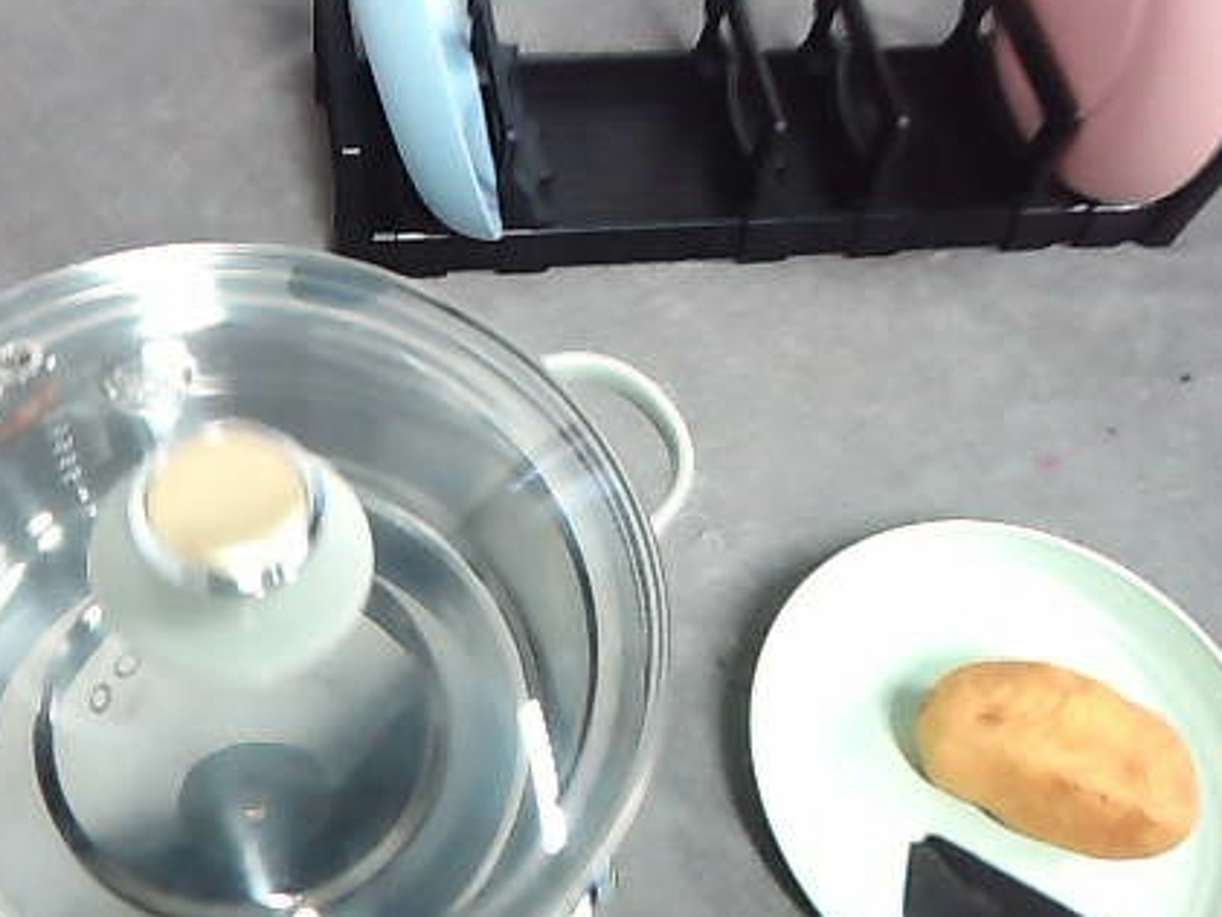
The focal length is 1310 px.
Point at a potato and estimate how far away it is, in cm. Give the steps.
Pixel: (1034, 744)
Endpoints: (1034, 837), (1088, 677)
Span in pixels = √((1088 - 1034)² + (837 - 677)²) = 169 px
Physical span ≈ 6.0 cm
Distance from the camera = focal length × physical span / span in pixels = 1310 × 6.0 / 169 = 46.5 cm
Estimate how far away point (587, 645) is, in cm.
39.2
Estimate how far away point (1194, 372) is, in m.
0.617
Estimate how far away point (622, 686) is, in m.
0.364
